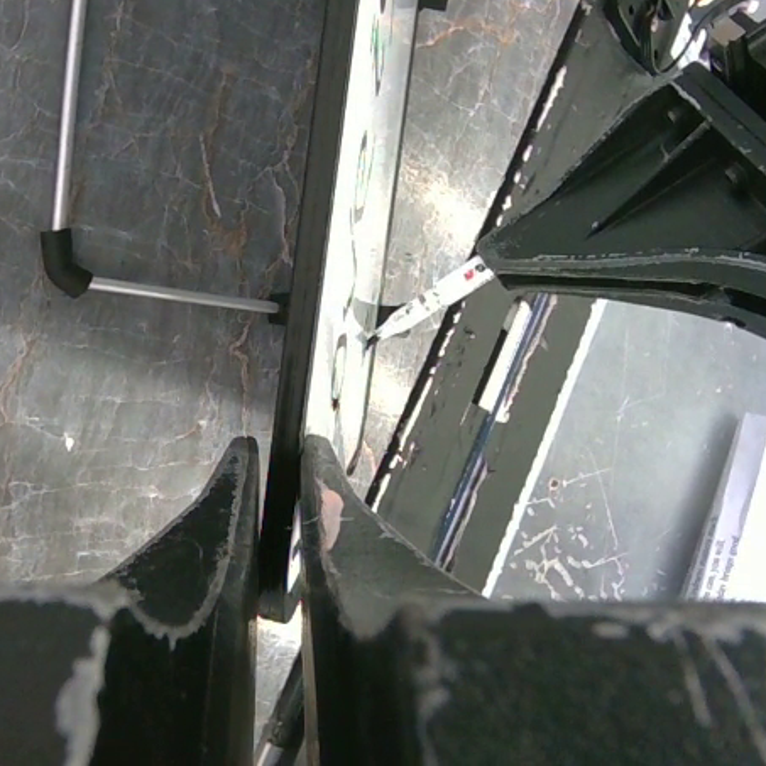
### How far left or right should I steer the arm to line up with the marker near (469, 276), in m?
It's 0.069 metres right.

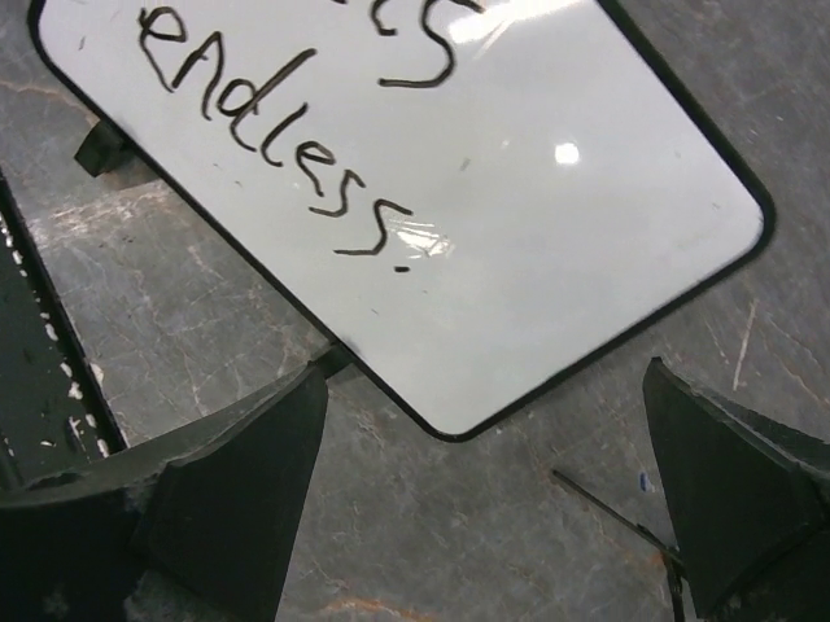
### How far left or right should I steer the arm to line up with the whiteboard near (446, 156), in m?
It's 0.018 metres left.

